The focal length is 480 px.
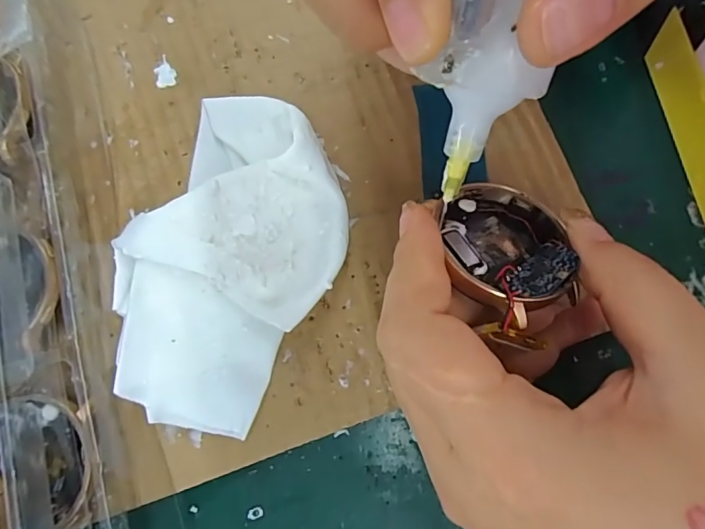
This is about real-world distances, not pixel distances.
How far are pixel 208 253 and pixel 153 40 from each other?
9.8 cm

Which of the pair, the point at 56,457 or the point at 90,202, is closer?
the point at 56,457

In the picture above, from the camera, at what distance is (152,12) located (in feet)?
0.64

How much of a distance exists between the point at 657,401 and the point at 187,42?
19.7 cm

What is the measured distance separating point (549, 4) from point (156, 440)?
0.541 feet

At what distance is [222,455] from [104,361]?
5.2cm

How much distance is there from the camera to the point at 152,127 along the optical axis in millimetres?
184

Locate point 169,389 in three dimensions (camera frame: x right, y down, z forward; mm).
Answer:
(-59, 41, 155)

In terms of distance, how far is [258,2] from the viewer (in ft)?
0.63

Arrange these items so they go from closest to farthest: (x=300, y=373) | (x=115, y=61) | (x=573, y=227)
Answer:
(x=573, y=227) < (x=300, y=373) < (x=115, y=61)

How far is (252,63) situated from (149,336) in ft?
0.36

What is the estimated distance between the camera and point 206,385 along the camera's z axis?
0.16 metres

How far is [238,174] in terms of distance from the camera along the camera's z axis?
163 mm

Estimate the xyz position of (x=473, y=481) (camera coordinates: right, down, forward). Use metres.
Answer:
(0.028, 0.051, 0.111)

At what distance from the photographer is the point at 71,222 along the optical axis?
0.17 m

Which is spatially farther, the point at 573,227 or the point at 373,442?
the point at 373,442

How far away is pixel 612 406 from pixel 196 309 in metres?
0.13

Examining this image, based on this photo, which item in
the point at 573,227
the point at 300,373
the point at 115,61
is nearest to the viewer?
the point at 573,227

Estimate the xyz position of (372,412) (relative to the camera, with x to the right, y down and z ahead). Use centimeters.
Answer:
(0.7, 5.0, 16.2)

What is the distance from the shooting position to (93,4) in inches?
7.69

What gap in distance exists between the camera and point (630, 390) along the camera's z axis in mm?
117

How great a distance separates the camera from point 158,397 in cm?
15.4

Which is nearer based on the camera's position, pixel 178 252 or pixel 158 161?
pixel 178 252
